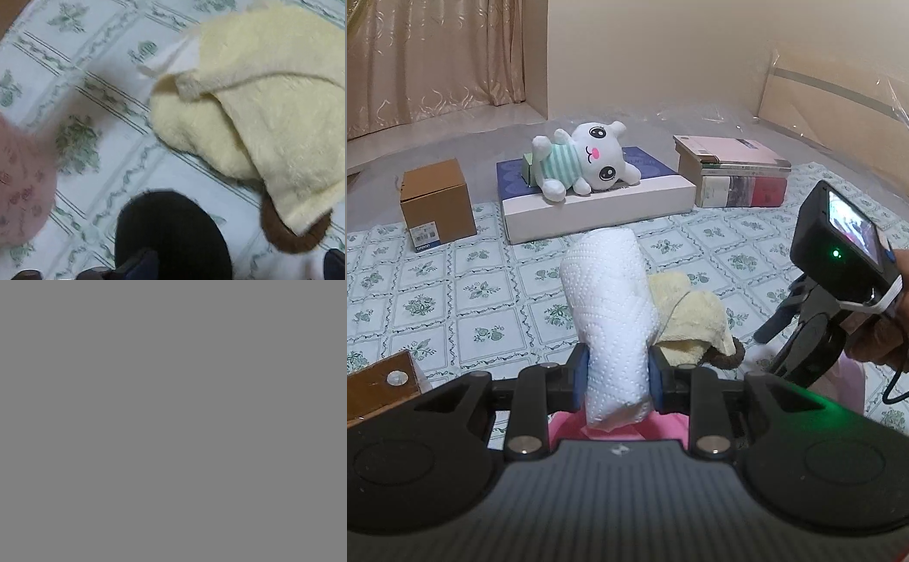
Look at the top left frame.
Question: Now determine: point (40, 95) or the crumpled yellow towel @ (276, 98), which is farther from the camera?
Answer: Point (40, 95), I'd say.

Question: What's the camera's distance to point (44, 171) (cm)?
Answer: It's roughly 21 centimeters from the lens.

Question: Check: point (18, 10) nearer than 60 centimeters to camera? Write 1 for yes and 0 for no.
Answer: 1

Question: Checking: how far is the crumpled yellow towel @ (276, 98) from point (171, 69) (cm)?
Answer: About 7 centimeters.

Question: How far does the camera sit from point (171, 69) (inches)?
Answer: About 8 inches.

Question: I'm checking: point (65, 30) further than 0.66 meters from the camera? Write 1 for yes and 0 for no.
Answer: 0

